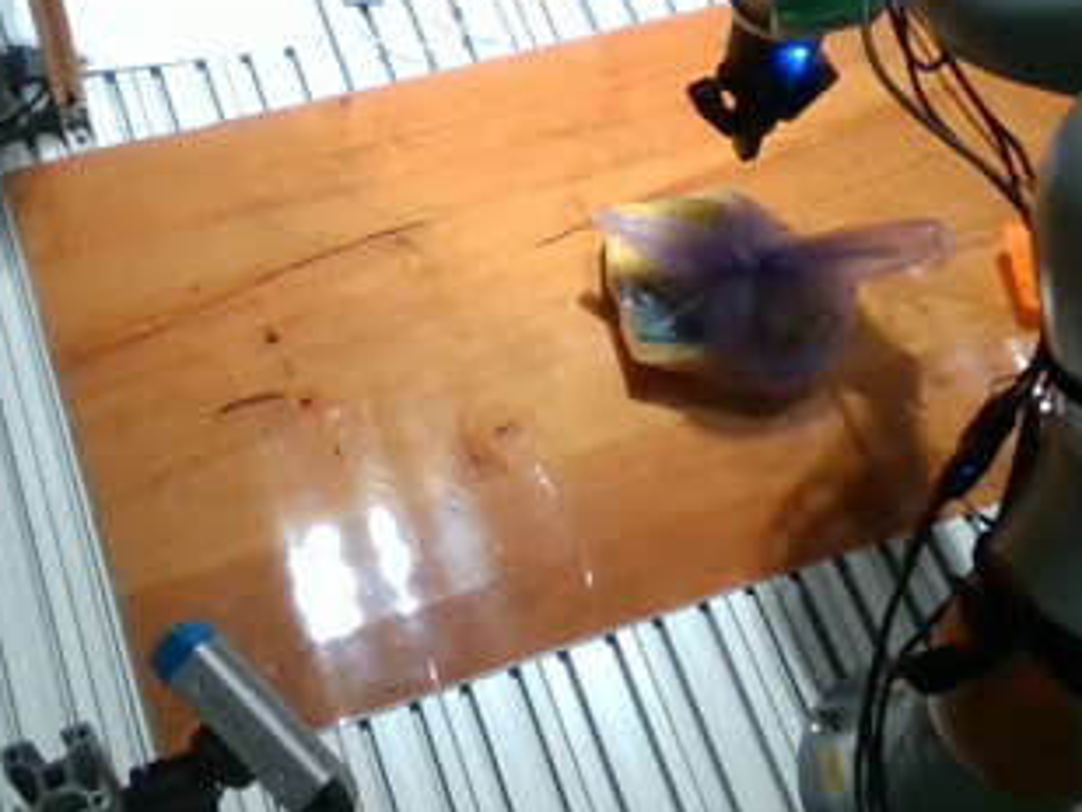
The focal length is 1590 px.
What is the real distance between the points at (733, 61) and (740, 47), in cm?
1.9
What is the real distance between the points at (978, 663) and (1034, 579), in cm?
6.6
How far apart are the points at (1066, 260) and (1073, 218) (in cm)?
2.5
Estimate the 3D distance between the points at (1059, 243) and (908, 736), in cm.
38.3
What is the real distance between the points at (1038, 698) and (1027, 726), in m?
0.02
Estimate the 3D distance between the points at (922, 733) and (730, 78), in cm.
52.2
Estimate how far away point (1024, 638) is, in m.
0.93
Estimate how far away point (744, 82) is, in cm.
125.5
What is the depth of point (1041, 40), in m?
0.87
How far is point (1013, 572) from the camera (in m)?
0.94
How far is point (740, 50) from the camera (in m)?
1.23
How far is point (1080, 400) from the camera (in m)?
0.86
